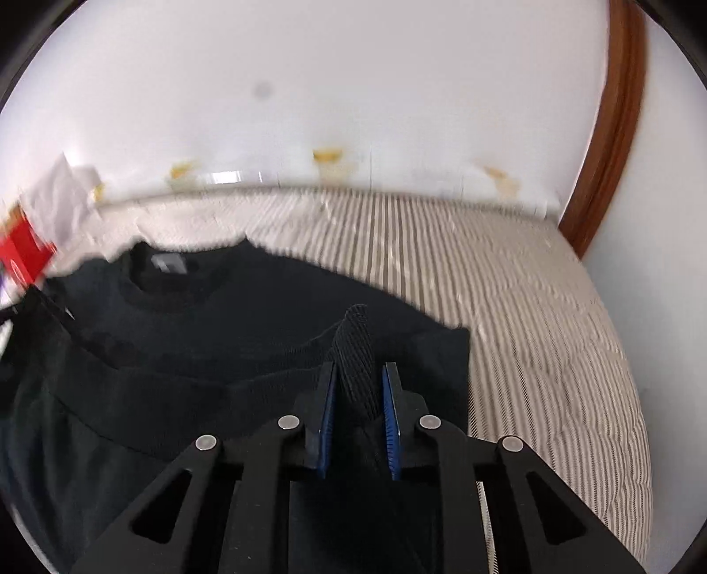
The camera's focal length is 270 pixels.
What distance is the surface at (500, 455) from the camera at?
6.0 centimetres
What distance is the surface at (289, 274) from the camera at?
22.9 centimetres
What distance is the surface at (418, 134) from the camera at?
33.5 centimetres
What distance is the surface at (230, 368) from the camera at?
16.0 centimetres
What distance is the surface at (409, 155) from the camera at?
35.6 centimetres
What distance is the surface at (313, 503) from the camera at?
8.6 centimetres
